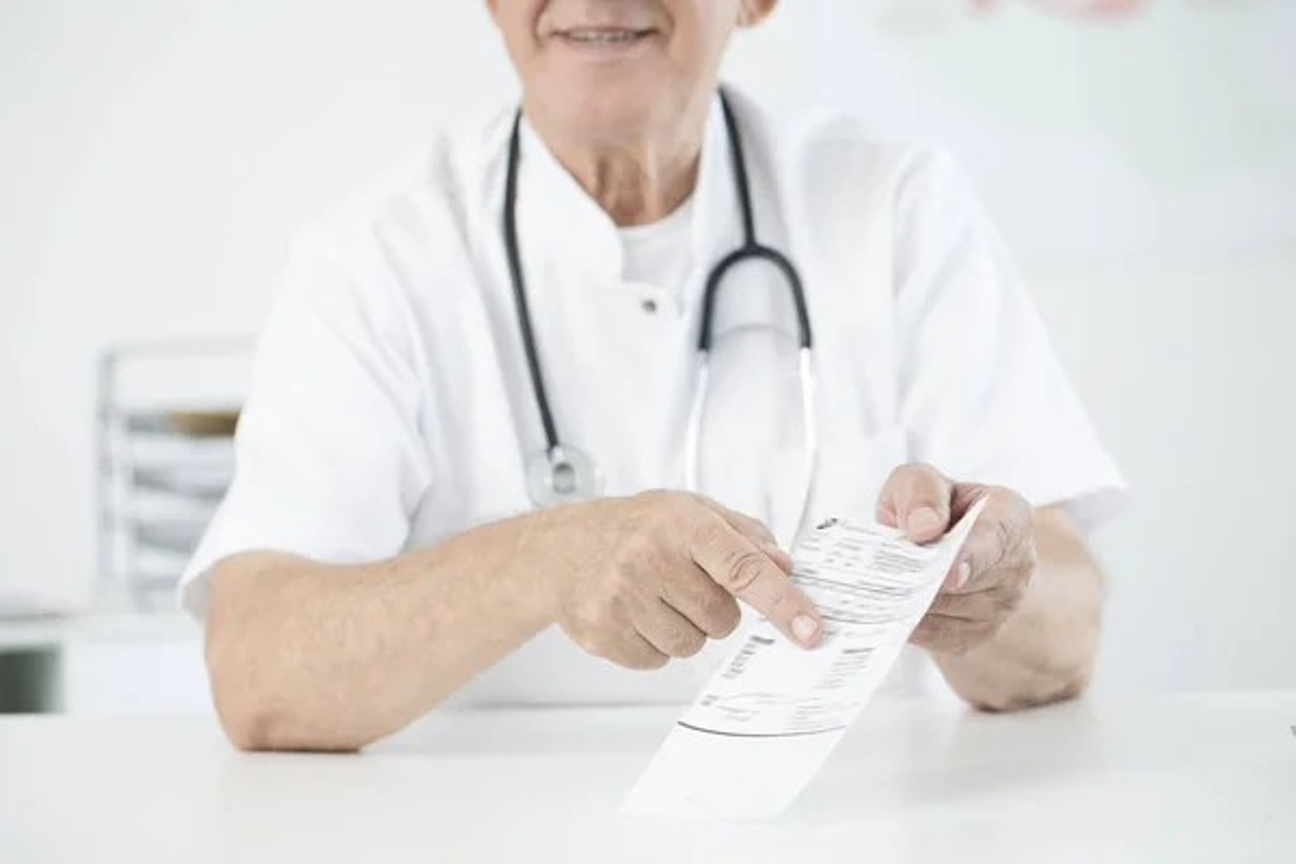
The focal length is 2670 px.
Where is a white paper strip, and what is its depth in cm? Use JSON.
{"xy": [791, 681], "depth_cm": 135.1}
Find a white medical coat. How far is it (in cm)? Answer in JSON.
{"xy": [616, 368], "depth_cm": 180.5}
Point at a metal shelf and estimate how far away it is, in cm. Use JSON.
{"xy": [163, 456], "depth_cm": 308.7}
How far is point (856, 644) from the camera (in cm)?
135.2
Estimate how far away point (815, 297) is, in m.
1.815
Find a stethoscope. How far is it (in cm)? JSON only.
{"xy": [573, 463], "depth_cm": 176.2}
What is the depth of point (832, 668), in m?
1.346
